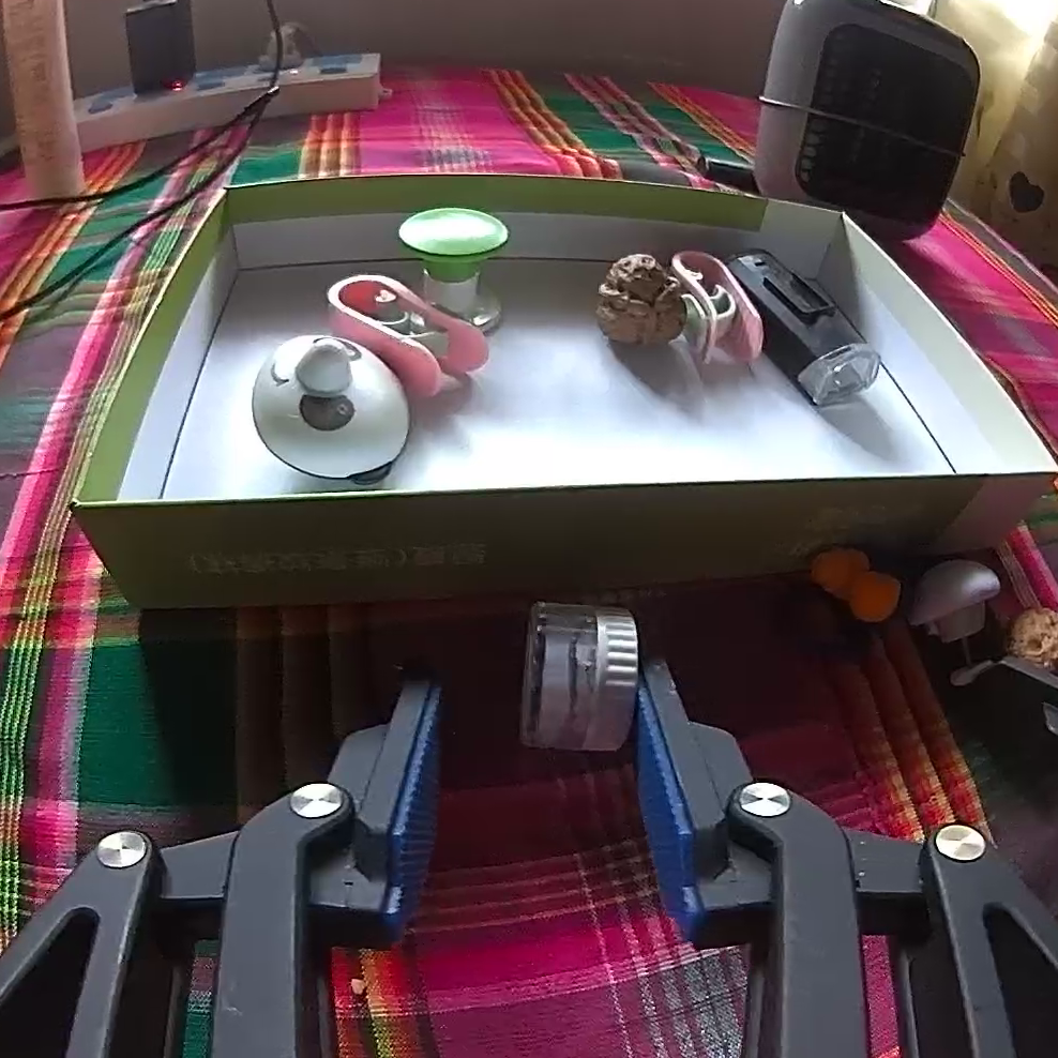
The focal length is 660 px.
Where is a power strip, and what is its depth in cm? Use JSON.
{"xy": [332, 80], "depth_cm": 33.7}
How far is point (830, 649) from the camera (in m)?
0.144
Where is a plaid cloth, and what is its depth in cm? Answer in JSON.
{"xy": [4, 713], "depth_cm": 10.7}
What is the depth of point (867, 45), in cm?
22.8
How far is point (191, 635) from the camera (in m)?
0.128
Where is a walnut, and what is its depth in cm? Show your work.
Position in the image: (641, 302)
Opposite edges: (599, 299), (683, 299)
Size in the image = 683 − 599 = 84 px
Actual size ≈ 2.5 cm
Depth = focal length × actual size ÷ size in the image = 660 × 2.5 ÷ 84 = 19.6 cm
